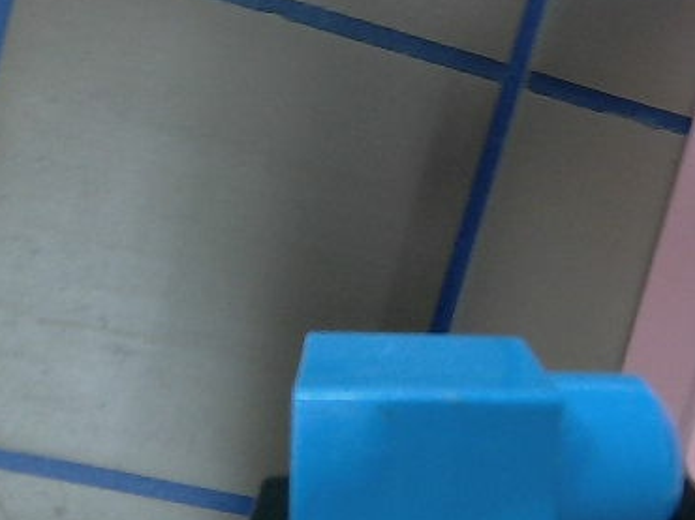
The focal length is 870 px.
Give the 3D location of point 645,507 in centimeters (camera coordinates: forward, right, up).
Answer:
(13.1, 4.5, -3.7)

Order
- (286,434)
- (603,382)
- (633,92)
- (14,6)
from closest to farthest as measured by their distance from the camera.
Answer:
(603,382) → (14,6) → (633,92) → (286,434)

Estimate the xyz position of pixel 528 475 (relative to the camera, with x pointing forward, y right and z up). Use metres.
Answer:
(0.119, 0.025, -0.029)

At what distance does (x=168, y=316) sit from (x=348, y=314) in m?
0.09

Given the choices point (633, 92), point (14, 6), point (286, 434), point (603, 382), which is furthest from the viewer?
point (286, 434)

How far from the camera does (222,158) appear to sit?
1.381ft

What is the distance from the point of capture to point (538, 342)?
447 mm

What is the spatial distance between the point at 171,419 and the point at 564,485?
1.105ft

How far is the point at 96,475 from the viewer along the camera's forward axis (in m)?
0.44

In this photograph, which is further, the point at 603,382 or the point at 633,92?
the point at 633,92

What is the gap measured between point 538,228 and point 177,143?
0.599 ft

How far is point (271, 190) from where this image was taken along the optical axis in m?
0.42

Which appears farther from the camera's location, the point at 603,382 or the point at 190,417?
the point at 190,417

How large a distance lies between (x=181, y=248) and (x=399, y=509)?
1.054ft

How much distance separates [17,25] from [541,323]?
290mm

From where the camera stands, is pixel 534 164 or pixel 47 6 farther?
pixel 534 164

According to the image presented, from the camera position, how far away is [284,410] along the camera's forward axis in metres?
0.44

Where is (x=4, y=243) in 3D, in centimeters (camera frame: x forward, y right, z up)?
(42.1, -15.9, 0.8)

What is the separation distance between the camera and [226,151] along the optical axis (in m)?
0.42

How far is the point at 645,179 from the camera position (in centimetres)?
43.7

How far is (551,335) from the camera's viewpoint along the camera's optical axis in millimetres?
447

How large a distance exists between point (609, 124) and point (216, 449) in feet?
0.84

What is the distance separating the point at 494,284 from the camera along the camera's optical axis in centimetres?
44.1
